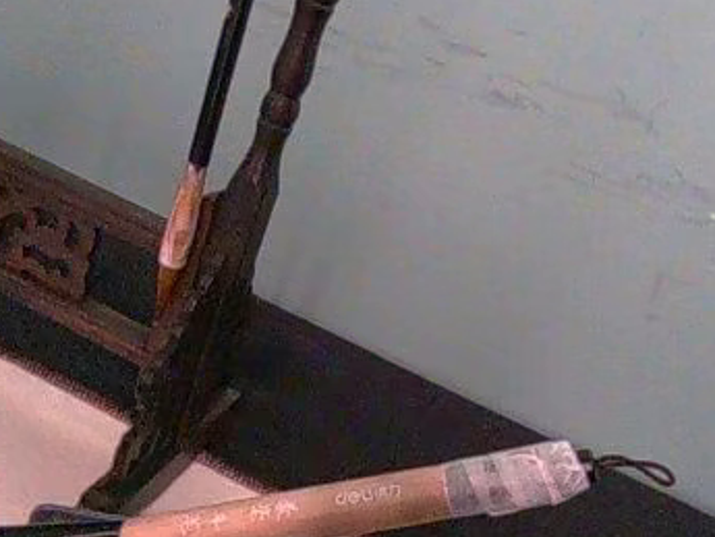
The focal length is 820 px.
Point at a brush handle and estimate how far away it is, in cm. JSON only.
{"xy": [508, 482], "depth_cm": 19.2}
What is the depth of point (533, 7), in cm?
39.9
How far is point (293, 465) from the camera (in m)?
0.370
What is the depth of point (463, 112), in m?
0.427
